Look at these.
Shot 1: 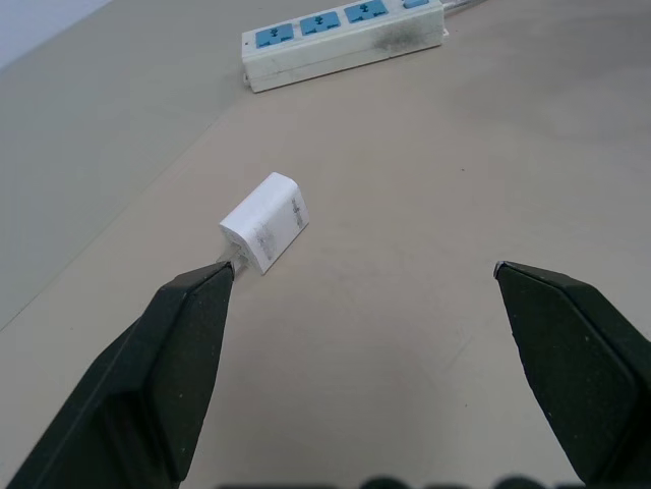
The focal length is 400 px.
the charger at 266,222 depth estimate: 8.3 inches
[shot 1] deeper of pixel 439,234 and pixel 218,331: pixel 439,234
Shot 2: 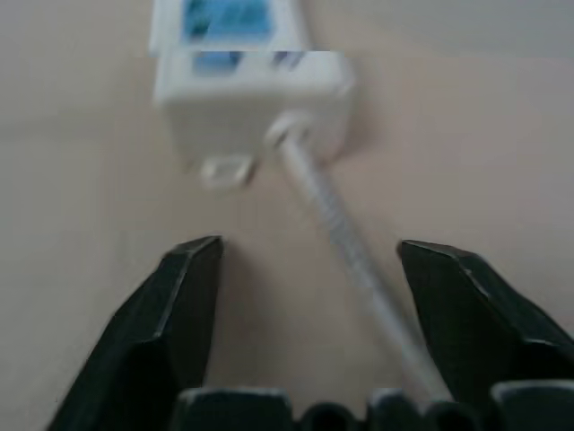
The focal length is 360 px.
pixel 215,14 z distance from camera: 5.2 inches
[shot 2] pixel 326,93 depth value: 4.2 inches
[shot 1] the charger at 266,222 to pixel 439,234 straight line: 3.7 inches
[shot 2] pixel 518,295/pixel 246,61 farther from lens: pixel 246,61
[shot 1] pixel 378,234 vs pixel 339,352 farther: pixel 378,234
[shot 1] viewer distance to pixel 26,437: 7.7 inches
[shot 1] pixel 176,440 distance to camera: 2.6 inches
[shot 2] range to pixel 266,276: 4.5 inches
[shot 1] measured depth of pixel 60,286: 9.9 inches
